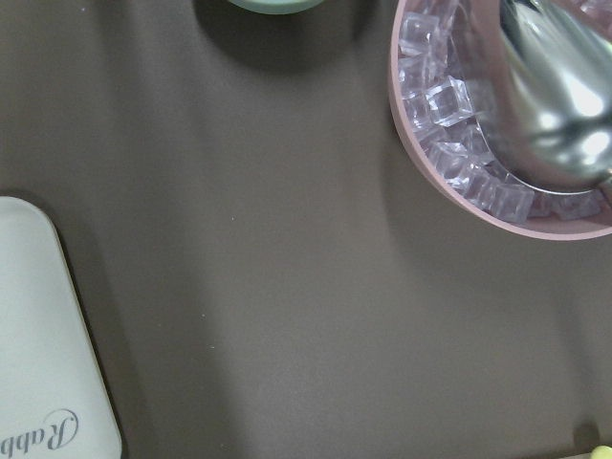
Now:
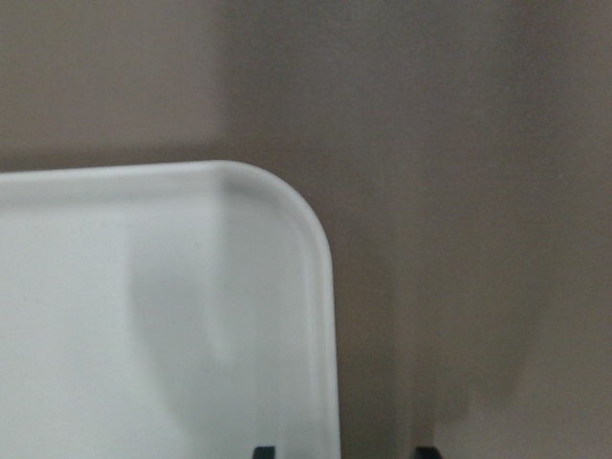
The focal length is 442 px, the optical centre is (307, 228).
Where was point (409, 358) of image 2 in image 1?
[112, 266]
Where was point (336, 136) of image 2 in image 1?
[51, 174]
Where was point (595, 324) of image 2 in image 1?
[190, 230]
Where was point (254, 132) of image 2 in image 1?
[14, 180]
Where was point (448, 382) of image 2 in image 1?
[133, 273]
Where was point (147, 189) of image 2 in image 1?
out of view
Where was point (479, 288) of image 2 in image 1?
[134, 226]
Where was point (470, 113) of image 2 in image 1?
[109, 151]
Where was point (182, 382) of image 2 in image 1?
[7, 304]
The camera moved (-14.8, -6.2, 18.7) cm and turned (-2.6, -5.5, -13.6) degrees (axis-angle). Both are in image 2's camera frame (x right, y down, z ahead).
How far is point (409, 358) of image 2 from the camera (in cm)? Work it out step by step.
Match in image 1: (112, 266)
Lens distortion: small
With the camera's turn undone = (112, 266) rotated by (2.6, 5.5, 13.6) degrees = (160, 205)
Disparity in x = 160 - 409 = -249 px
Pixels from centre = 160 - 307 = -147 px
Depth = (focal length × move right - pixels from centre × move ahead) / disparity = (442 × (-14.8) - (-147) × 18.7) / (-249) = (-6541.6 - (-2748.9)) / (-249) = -3792.7 / (-249) = 15.2 cm
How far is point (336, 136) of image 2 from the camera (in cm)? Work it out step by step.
Match in image 1: (51, 174)
Lens distortion: small
With the camera's turn undone = (51, 174) rotated by (2.6, 5.5, 13.6) degrees = (123, 105)
Disparity in x = 123 - 336 = -213 px
Pixels from centre = 123 - 307 = -184 px
Depth = (focal length × move right - pixels from centre × move ahead) / disparity = (442 × (-14.8) - (-184) × 18.7) / (-213) = (-6541.6 - (-3440.8)) / (-213) = -3100.8 / (-213) = 14.6 cm
